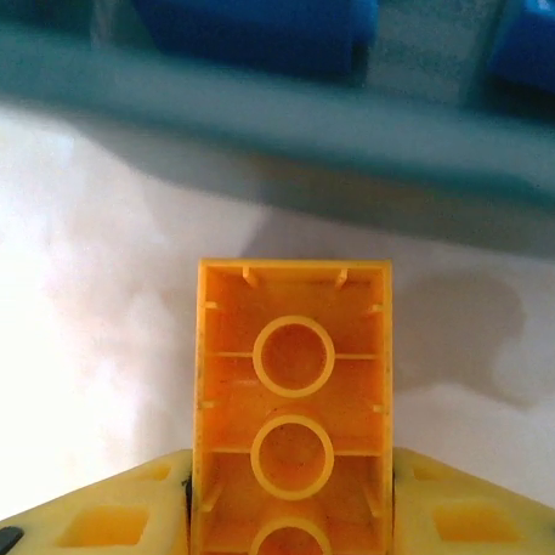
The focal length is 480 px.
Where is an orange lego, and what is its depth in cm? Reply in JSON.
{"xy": [294, 443], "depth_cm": 8.2}
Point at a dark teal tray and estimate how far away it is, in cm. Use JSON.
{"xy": [424, 63], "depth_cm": 10.1}
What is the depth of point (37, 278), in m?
0.10
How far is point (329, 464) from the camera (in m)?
0.07
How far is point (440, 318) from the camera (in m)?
0.10
